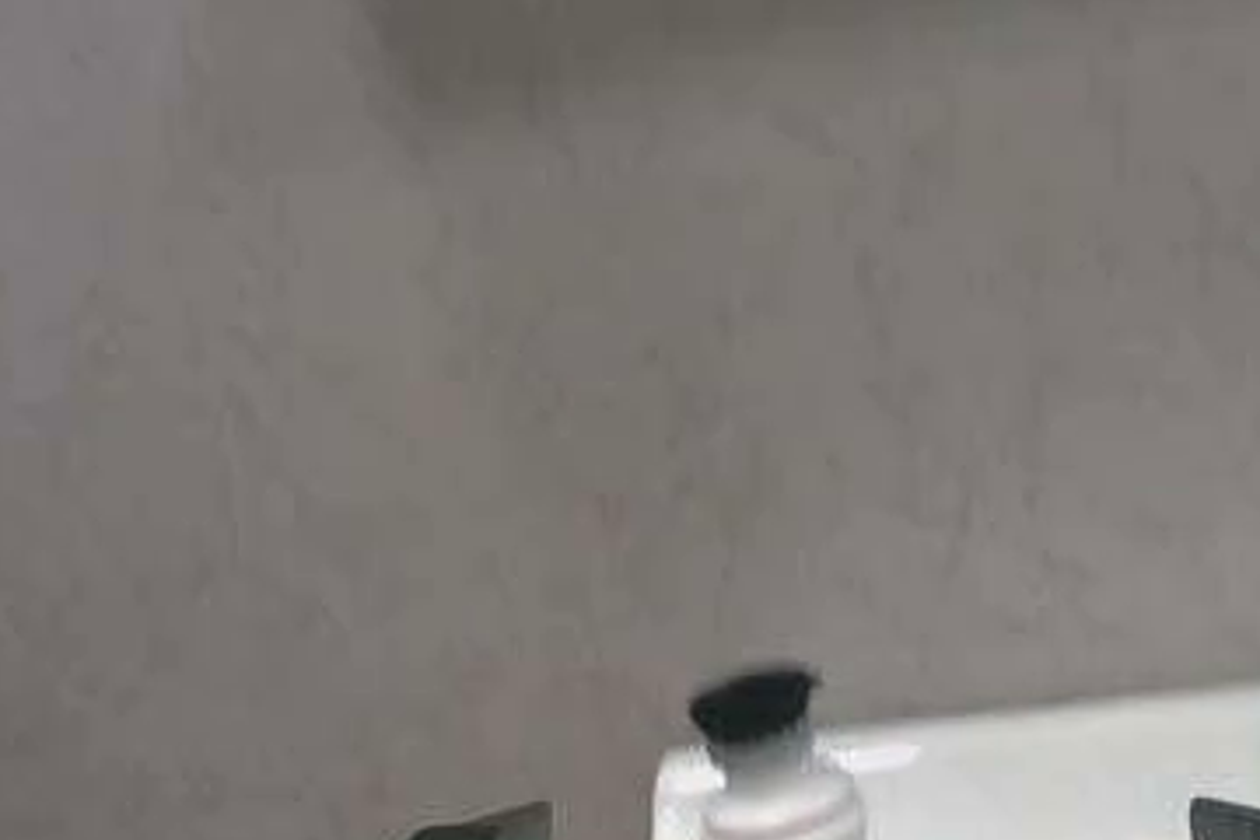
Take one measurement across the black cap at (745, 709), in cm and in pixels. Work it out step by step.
True span ~ 3.0 cm
Edges: (693, 727), (813, 687)
Span in the image = sqrt((813 - 693)**2 + (727 - 687)**2) = 126 px
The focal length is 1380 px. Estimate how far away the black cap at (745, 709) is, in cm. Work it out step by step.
Distance = focal length * true span / span in the image = 1380 * 3.0 / 126 = 32.9 cm
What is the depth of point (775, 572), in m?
0.49
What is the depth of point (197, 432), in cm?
50.7
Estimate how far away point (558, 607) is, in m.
0.50
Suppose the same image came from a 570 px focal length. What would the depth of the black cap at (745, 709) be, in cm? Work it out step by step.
Distance = focal length * true span / span in the image = 570 * 3.0 / 126 = 13.6 cm
